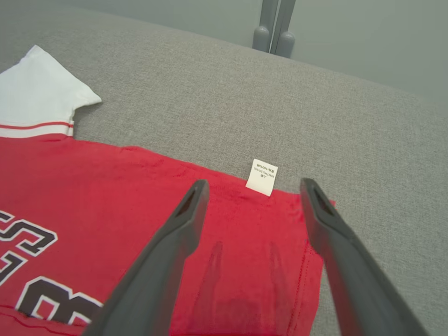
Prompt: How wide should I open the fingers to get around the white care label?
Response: ~25 millimetres.

